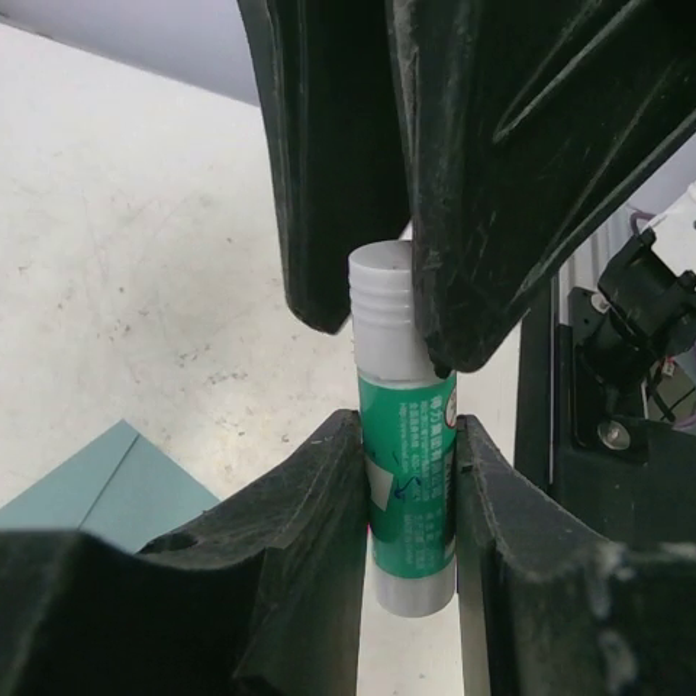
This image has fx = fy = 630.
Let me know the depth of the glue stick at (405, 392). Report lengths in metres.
0.114 metres
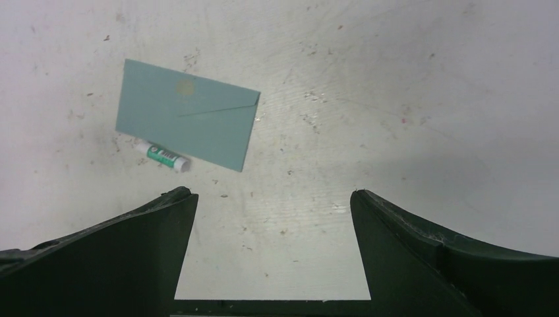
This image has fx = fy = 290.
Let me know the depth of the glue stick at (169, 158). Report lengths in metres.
0.409 metres
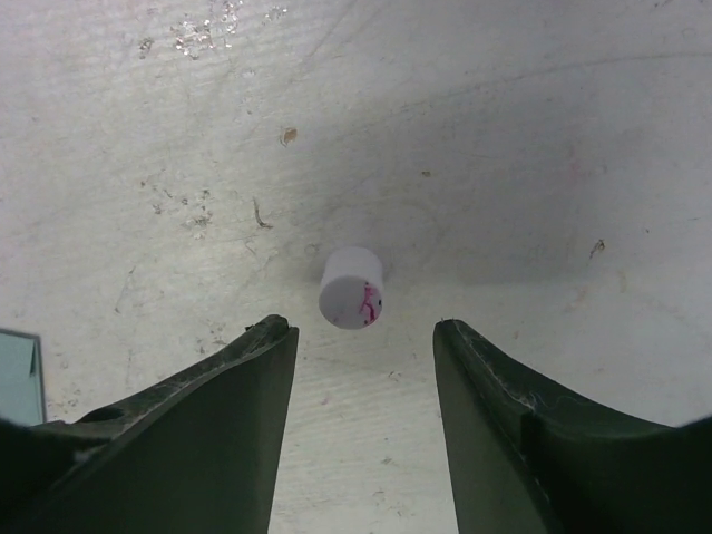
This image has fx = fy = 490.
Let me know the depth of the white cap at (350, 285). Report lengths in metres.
0.147 metres
